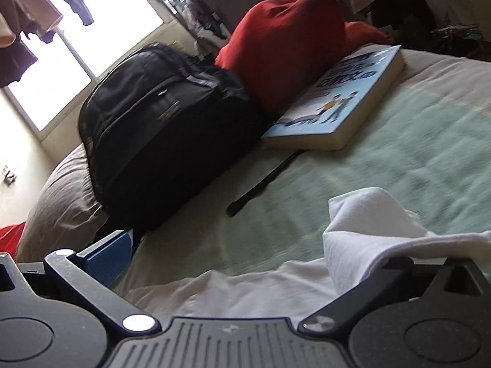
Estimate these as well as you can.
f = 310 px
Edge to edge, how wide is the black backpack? 0.322 m
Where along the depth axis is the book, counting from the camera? 0.427 m
